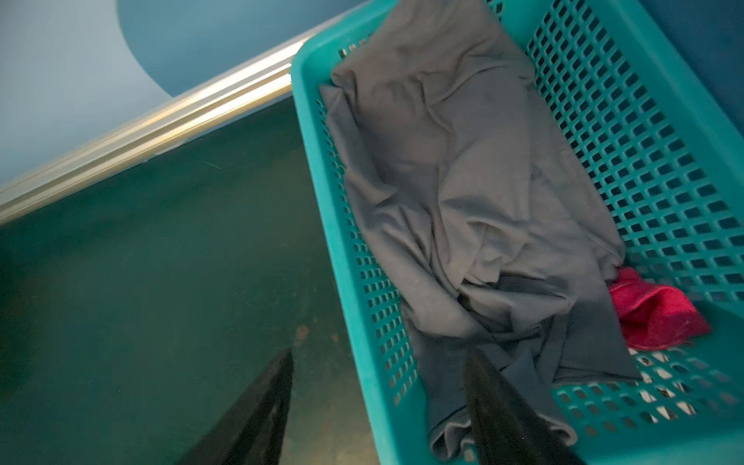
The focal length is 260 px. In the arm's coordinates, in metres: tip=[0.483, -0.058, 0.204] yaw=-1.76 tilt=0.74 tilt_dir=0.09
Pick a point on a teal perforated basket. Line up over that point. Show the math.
Teal perforated basket: pixel (657, 144)
Spot straight below the gripper: (409, 318)
Gap right in the image ≈ 0.175 m
Gap up in the image ≈ 0.112 m
Image right, in the arm's axes = (cos(yaw), sin(yaw)) = (cos(-1.76), sin(-1.76)) = (-0.188, -0.982)
Image up, in the arm's axes = (-sin(yaw), cos(yaw)) = (0.982, -0.188)
Move = gap right · image right + gap up · image up = 0.175 · (-0.188, -0.982) + 0.112 · (0.982, -0.188) = (0.077, -0.193) m
Target = tip + move = (0.483, -0.058) + (0.077, -0.193) = (0.560, -0.251) m
Distance to move = √(0.077² + (-0.193)²) = 0.208 m
Lined up before moving (within 0.02 m)? 0.208 ≥ 0.02, so no
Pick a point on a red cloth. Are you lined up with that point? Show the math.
Red cloth: pixel (660, 317)
Spot straight below the gripper: (409, 318)
Gap right in the image ≈ 0.181 m
Gap up in the image ≈ 0.004 m
Image right, in the arm's axes = (cos(yaw), sin(yaw)) = (cos(-1.76), sin(-1.76)) = (-0.188, -0.982)
Image up, in the arm's axes = (-sin(yaw), cos(yaw)) = (0.982, -0.188)
Move = gap right · image right + gap up · image up = 0.181 · (-0.188, -0.982) + 0.004 · (0.982, -0.188) = (-0.030, -0.178) m
Target = tip + move = (0.483, -0.058) + (-0.030, -0.178) = (0.453, -0.236) m
Distance to move = √((-0.030)² + (-0.178)²) = 0.181 m
Lined up (within 0.02 m)? 0.181 ≥ 0.02, so no
